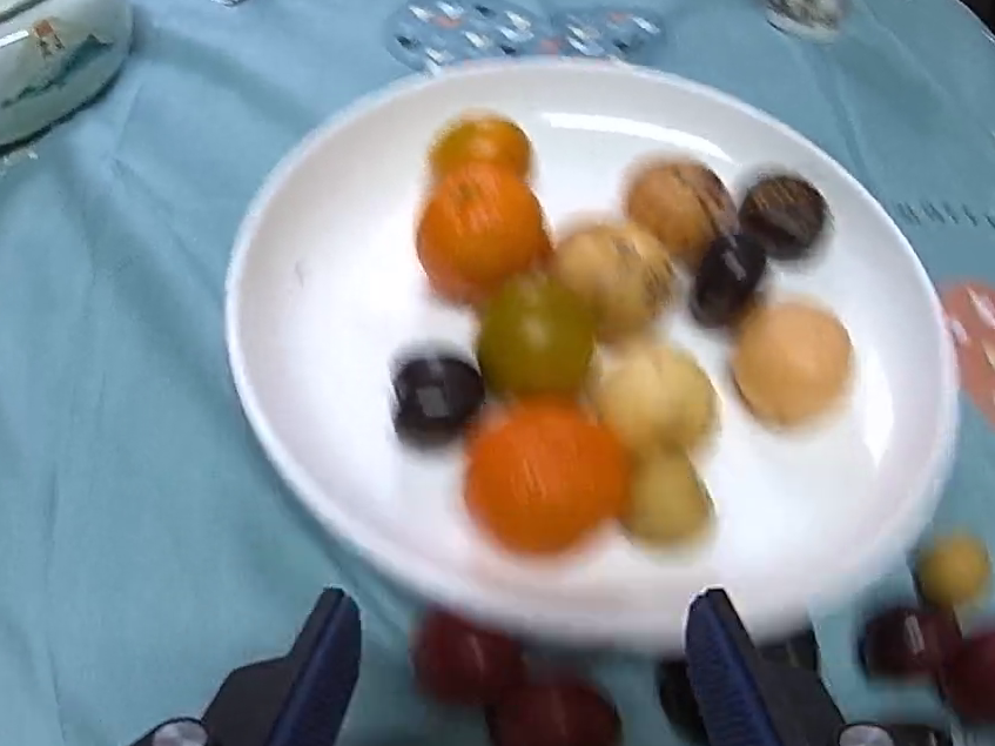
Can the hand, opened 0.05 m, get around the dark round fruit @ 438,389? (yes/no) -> Yes
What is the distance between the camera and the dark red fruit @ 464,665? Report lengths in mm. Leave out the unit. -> 173
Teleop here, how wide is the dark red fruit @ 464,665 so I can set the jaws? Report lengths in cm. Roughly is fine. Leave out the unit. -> 3
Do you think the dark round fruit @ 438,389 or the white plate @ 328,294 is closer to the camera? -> dark round fruit
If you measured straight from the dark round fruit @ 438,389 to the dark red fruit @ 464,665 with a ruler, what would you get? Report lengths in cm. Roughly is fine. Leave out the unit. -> 8
